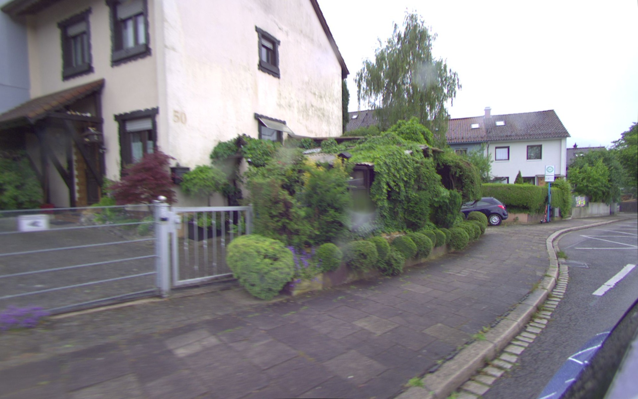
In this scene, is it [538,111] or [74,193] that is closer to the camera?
[74,193]

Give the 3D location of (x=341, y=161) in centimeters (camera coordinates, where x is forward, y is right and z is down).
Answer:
(592, 48, -59)

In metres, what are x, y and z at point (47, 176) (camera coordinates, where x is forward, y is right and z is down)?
(9.90, -8.04, -0.56)

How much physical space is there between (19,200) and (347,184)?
26.5ft

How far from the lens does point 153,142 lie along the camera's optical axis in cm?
768

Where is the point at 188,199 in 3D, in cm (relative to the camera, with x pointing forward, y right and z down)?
(753, -288, 8)

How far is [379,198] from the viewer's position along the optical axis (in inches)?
262

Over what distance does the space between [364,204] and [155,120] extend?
16.4ft

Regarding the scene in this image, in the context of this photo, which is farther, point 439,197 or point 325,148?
point 325,148

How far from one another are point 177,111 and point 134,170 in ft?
4.95

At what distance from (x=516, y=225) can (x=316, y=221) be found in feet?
47.6

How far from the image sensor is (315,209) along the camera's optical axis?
5.31m

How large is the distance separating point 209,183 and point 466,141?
29368 millimetres

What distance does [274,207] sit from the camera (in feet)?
15.0

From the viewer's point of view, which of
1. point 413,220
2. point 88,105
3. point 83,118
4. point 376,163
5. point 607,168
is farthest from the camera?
point 607,168

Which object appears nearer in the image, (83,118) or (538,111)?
(83,118)

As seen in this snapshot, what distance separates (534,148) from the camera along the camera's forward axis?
97.5 ft

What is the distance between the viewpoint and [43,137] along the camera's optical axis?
28.5ft

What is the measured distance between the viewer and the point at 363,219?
248 inches

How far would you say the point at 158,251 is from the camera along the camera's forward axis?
20.8 ft

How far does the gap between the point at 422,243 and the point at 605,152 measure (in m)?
33.3

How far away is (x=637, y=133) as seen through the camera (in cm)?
4525

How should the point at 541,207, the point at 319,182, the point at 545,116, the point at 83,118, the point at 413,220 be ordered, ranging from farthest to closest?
the point at 545,116, the point at 541,207, the point at 83,118, the point at 413,220, the point at 319,182
